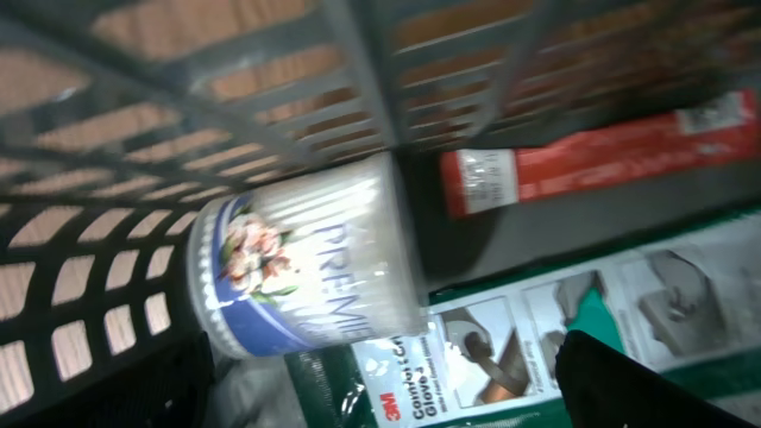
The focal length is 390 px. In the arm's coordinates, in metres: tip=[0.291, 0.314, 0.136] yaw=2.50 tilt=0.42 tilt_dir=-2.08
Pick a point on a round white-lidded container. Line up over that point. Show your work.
Round white-lidded container: at (302, 268)
Going straight down, the gripper lands at: (388, 304)
Offset right in the image ≈ -0.031 m
Offset up in the image ≈ 0.013 m
Image right, in the arm's axes = (cos(yaw), sin(yaw)) = (cos(2.50), sin(2.50)) = (-0.801, 0.598)
Image up, in the arm's axes = (-sin(yaw), cos(yaw)) = (-0.598, -0.801)
Move = offset right · image right + offset up · image up = -0.031 · (-0.801, 0.598) + 0.013 · (-0.598, -0.801) = (0.017, -0.029) m
Target = tip + move = (0.291, 0.314) + (0.017, -0.029) = (0.308, 0.285) m
Distance to move = √(0.017² + (-0.029)²) = 0.034 m
Lined up already (within 0.02 m)? 0.034 ≥ 0.02, so no
